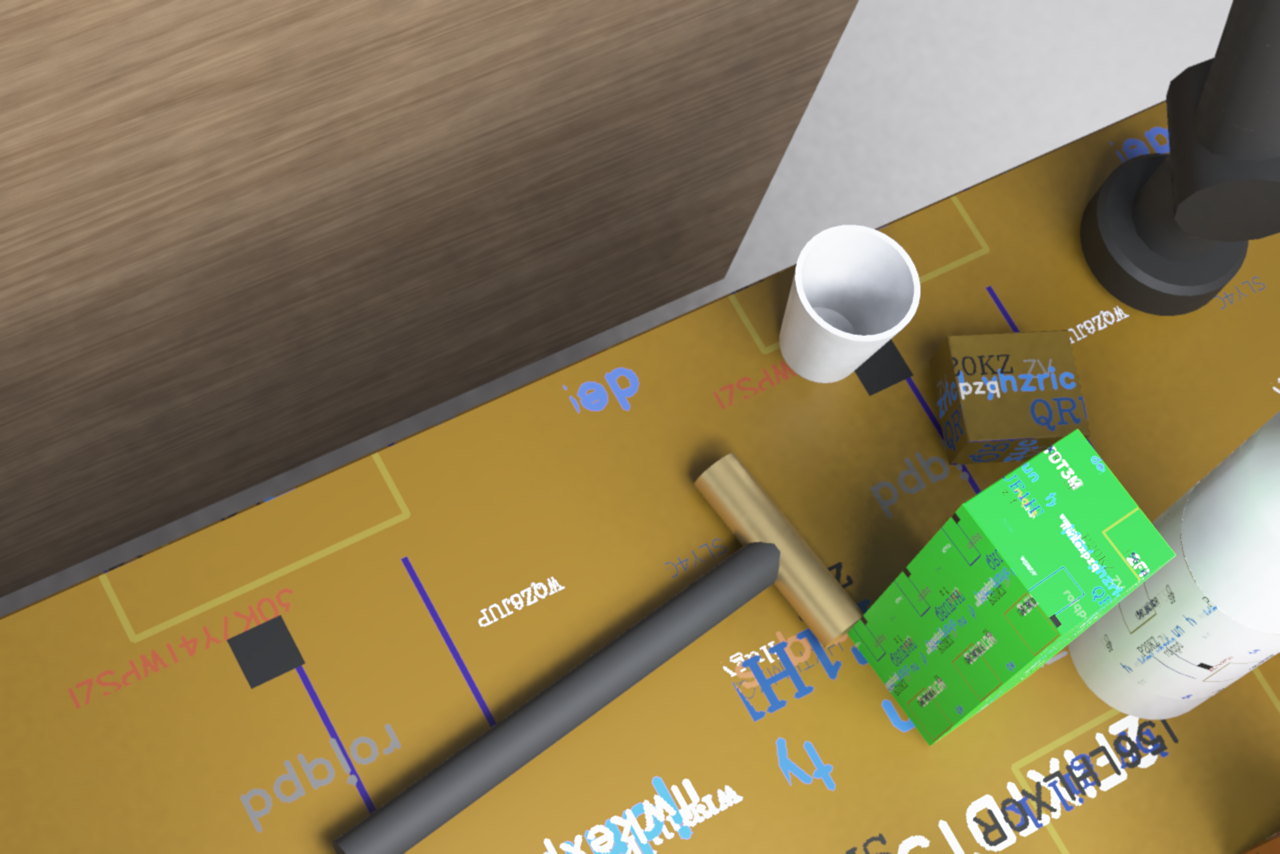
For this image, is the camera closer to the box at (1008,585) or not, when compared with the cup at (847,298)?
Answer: Yes.
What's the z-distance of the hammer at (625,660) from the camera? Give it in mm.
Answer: Looks like 1126 millimetres.
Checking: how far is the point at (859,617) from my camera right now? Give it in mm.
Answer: 1158 millimetres.
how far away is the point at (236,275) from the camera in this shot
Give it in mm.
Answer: Looks like 1610 millimetres.
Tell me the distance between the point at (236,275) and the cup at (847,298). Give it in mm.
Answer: The distance is about 552 millimetres.
